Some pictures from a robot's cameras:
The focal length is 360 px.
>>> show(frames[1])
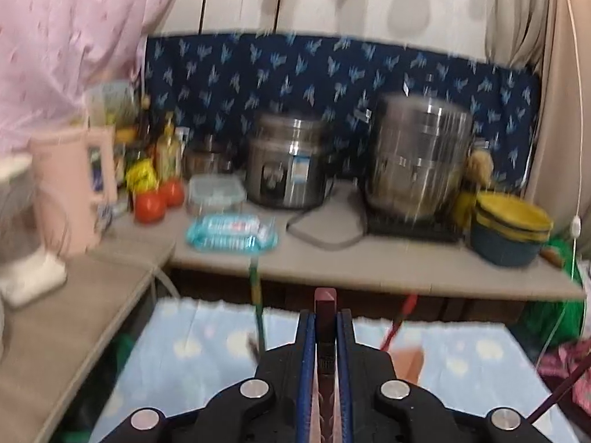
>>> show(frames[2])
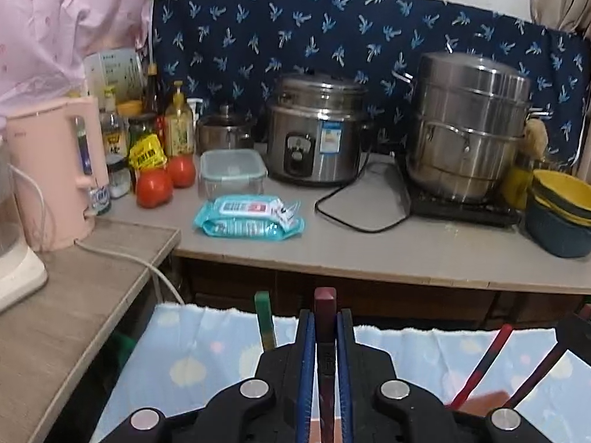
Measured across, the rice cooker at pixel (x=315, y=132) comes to 23.4cm.
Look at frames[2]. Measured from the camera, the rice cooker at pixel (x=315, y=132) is 80.0cm away.
